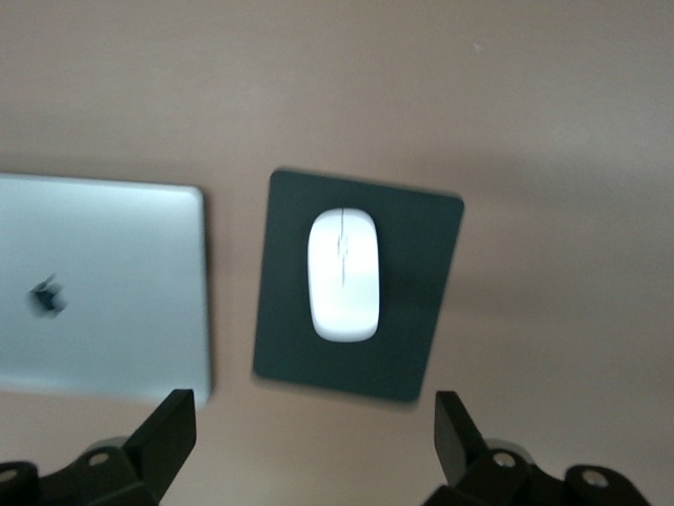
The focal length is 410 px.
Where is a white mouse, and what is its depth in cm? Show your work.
Location: (342, 255)
Endpoints: (343, 209), (343, 342)
Span in the image = 342 - 209 = 133 px
Physical span ≈ 11.2 cm
Depth = focal length · physical span / span in the image = 410 · 11.2 / 133 = 34.5 cm
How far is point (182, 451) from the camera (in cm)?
14.0
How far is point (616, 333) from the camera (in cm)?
36.3
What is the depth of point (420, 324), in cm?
37.0
